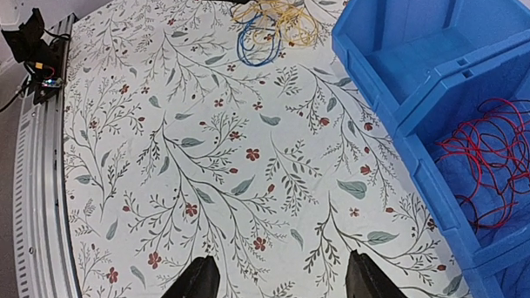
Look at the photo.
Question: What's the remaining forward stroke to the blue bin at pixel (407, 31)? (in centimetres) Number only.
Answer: 33.6

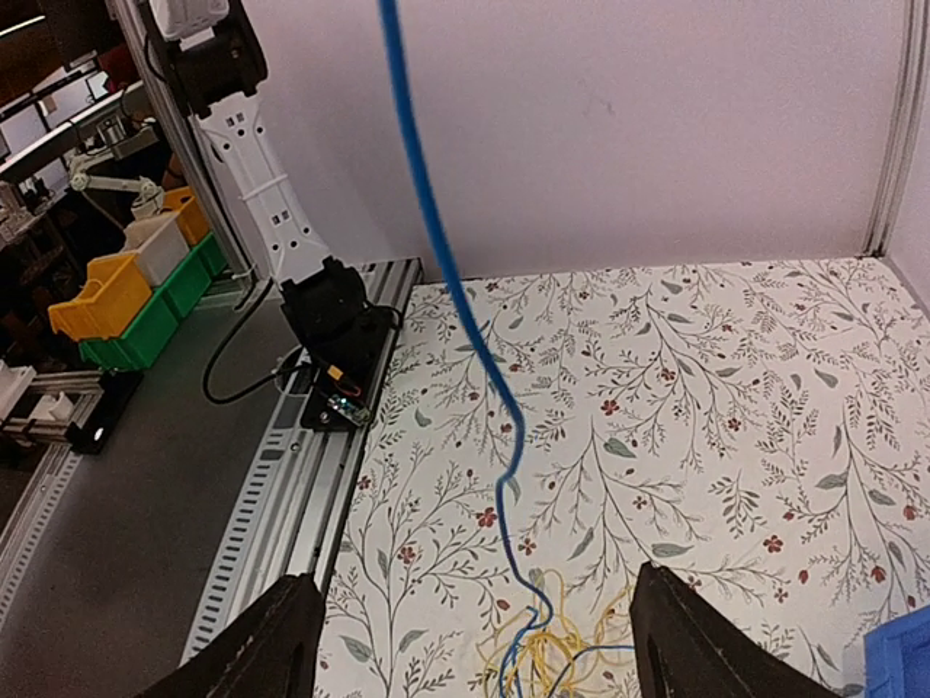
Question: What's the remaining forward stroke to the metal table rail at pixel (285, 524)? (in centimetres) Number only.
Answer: 26.5

